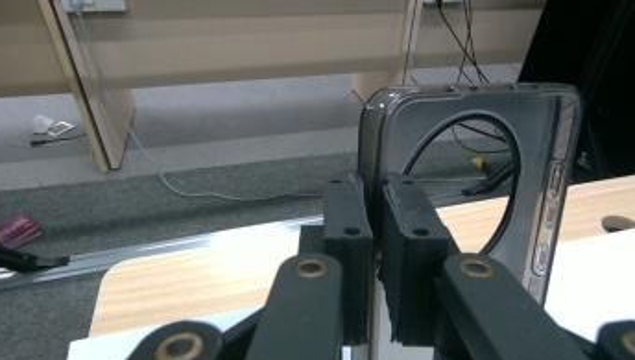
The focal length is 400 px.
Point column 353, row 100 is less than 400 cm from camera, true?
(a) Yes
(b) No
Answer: (a) Yes
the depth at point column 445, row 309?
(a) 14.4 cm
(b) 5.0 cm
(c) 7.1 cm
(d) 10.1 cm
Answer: (c) 7.1 cm
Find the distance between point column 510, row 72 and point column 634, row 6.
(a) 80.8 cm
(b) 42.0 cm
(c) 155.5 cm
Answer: (a) 80.8 cm
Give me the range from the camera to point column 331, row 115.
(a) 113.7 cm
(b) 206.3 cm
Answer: (b) 206.3 cm
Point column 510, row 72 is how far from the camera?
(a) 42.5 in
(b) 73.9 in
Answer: (b) 73.9 in
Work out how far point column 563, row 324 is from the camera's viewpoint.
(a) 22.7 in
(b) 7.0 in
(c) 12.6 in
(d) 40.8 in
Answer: (c) 12.6 in
